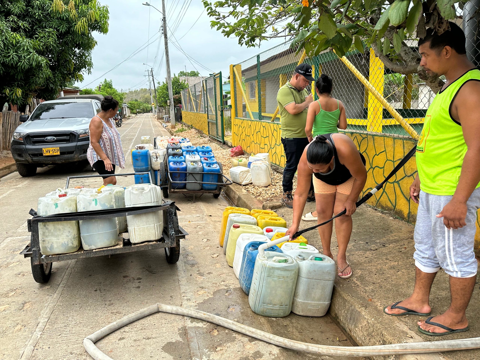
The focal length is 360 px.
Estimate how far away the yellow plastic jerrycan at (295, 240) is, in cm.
377.7
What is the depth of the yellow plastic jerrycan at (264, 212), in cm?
468.0
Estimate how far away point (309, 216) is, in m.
4.977
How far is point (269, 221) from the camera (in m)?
4.289
